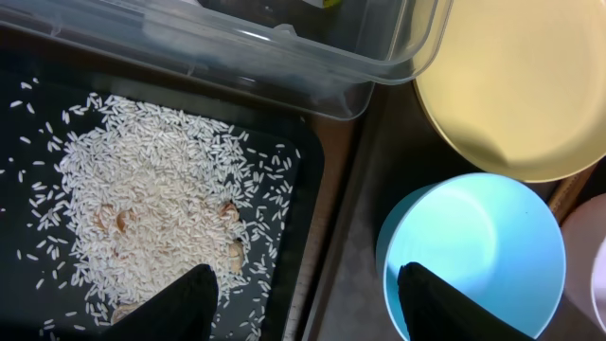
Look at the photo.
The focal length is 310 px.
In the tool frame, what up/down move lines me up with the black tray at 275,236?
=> down: 63 mm
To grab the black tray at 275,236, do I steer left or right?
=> left
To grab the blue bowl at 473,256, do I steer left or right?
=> right
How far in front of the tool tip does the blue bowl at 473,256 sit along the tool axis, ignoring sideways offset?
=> 108 mm
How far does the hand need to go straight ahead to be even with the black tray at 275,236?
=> 101 mm
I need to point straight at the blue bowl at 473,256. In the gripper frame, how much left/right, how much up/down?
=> right: 128 mm; down: 87 mm
